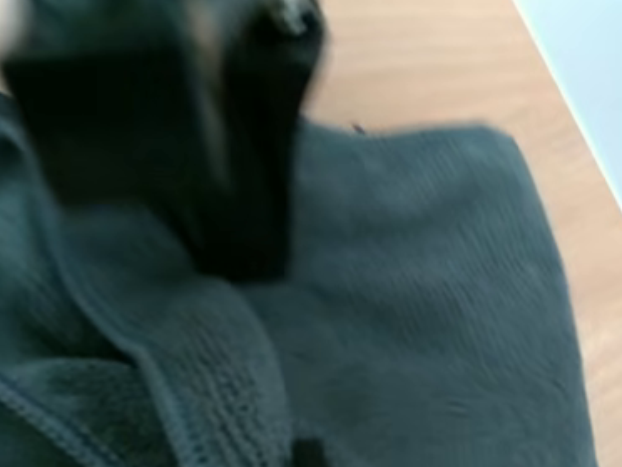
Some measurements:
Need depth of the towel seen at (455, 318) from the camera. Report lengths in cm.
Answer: Around 18.1 centimetres.
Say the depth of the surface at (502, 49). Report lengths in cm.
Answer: 29.8 centimetres.
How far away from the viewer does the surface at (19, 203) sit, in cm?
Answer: It's roughly 15.9 centimetres from the lens.
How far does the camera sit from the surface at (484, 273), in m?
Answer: 0.189 metres.
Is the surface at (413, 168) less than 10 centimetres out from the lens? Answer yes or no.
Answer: no
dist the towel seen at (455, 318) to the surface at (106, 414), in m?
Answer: About 0.097 metres.
